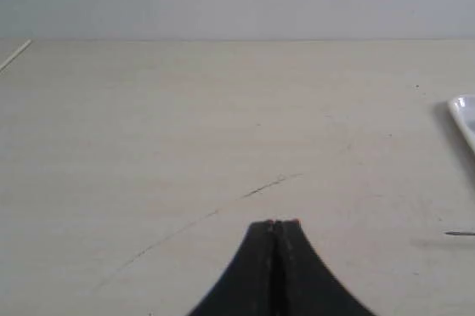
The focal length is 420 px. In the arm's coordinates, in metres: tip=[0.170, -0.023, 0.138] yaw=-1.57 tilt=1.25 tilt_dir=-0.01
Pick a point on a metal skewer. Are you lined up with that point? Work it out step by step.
Metal skewer: at (453, 234)
Going straight down, the gripper lands: below the picture
Offset right in the picture: about 0.157 m
Offset up in the picture: about 0.149 m
Picture right, in the arm's axes = (cos(yaw), sin(yaw)) = (cos(-1.57), sin(-1.57)) = (0.001, -1.000)
Picture up, in the arm's axes = (-sin(yaw), cos(yaw)) = (1.000, 0.001)
Move = offset right * picture right + offset up * picture up = 0.157 * (0.001, -1.000) + 0.149 * (1.000, 0.001) = (0.149, -0.157) m
Goal = tip + move = (0.170, -0.023) + (0.149, -0.157) = (0.319, -0.180) m
Distance to move = sqrt(0.149^2 + (-0.157)^2) = 0.216 m
Lined up (within 0.02 m)? 0.216 >= 0.02, so no
